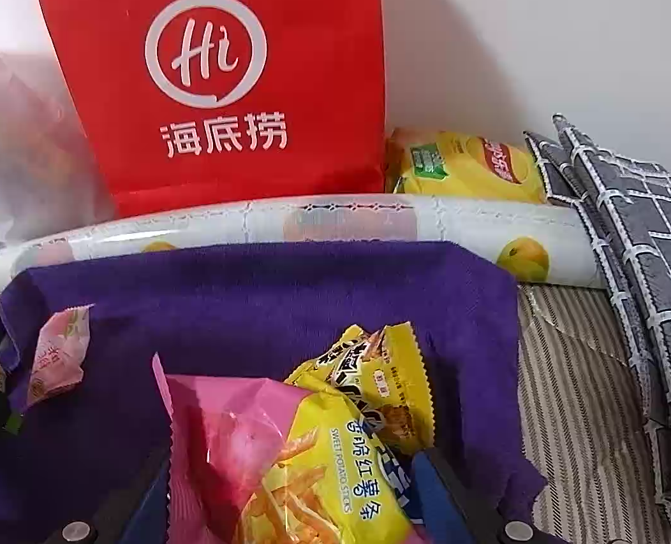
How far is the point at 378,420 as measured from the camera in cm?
14.4

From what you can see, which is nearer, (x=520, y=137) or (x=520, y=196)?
(x=520, y=196)

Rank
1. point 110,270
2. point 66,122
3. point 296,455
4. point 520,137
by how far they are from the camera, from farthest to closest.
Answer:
point 520,137 > point 66,122 > point 110,270 > point 296,455

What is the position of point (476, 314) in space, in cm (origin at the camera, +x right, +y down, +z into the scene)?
(7.7, 2.1, 20.5)

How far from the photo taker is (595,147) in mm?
240

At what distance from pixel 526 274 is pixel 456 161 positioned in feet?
0.370

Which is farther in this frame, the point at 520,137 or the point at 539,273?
the point at 520,137

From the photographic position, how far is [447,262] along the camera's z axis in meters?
0.231

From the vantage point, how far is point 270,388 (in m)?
0.103

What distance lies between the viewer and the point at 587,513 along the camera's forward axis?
0.141 m

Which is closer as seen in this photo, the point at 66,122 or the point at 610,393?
the point at 610,393

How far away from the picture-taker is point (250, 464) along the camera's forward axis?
0.092m

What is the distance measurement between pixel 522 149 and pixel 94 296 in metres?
0.391

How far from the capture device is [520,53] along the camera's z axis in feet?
1.010

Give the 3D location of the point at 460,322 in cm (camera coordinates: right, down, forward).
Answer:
(6.8, 2.5, 20.5)

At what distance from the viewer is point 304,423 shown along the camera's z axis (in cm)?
9.5

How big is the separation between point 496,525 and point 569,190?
0.300 meters

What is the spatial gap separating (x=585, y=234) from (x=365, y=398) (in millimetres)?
212

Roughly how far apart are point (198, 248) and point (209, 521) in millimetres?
189

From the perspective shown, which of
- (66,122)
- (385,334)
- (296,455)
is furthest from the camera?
(66,122)

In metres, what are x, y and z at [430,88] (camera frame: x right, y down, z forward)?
(0.093, -0.180, 0.344)

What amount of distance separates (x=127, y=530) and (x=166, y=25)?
0.270m

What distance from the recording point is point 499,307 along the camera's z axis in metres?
0.210
